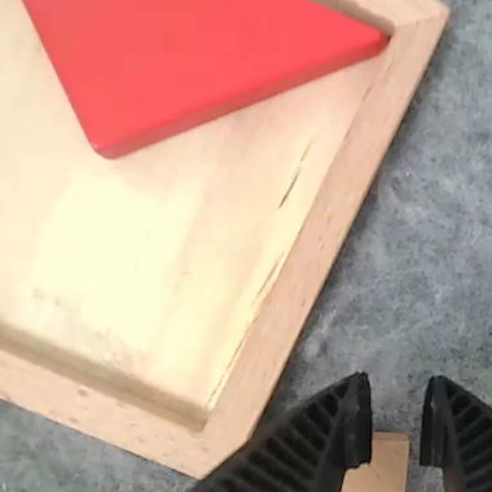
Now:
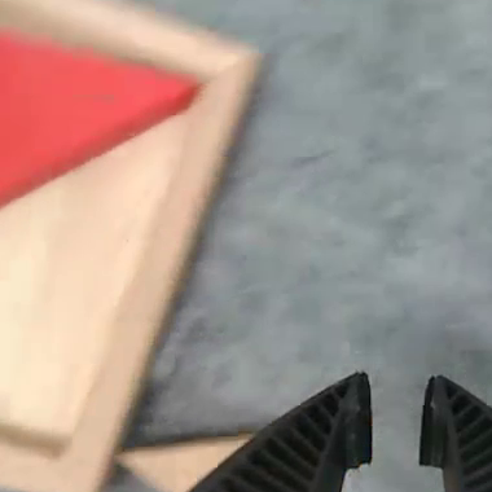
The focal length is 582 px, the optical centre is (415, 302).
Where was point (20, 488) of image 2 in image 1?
[152, 457]
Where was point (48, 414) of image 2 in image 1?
[185, 379]
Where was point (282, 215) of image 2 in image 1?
[453, 195]
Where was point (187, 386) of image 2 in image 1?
[330, 368]
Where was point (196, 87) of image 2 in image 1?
[383, 38]
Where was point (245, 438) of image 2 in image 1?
[385, 432]
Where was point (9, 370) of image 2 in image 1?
[148, 327]
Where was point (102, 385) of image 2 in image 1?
[250, 358]
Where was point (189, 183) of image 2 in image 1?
[366, 148]
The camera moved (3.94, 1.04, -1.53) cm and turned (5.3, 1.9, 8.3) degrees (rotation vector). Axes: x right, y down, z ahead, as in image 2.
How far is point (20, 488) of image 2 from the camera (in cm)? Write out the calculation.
In image 1: (152, 457)
Lens distortion: small
Corrected for the turn = (152, 457) rotated by (-5.3, -1.9, -8.3) degrees = (150, 559)
Shift in x = 150 - 20 = 130 px
Pixels from centre = 150 - 415 = -265 px
Depth = (focal length * move right - pixels from centre * move ahead) / shift = (582 * 3.94 - (-265) * (-1.53)) / 130 = (2293.08 - 405.45) / 130 = 1887.63 / 130 = 14.5 cm
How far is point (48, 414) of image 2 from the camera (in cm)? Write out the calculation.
In image 1: (185, 379)
Lens distortion: small
Corrected for the turn = (185, 379) rotated by (-5.3, -1.9, -8.3) degrees = (176, 471)
Shift in x = 176 - 48 = 128 px
Pixels from centre = 176 - 415 = -239 px
Depth = (focal length * move right - pixels from centre * move ahead) / shift = (582 * 3.94 - (-239) * (-1.53)) / 128 = (2293.08 - 365.67) / 128 = 1927.41 / 128 = 15.1 cm
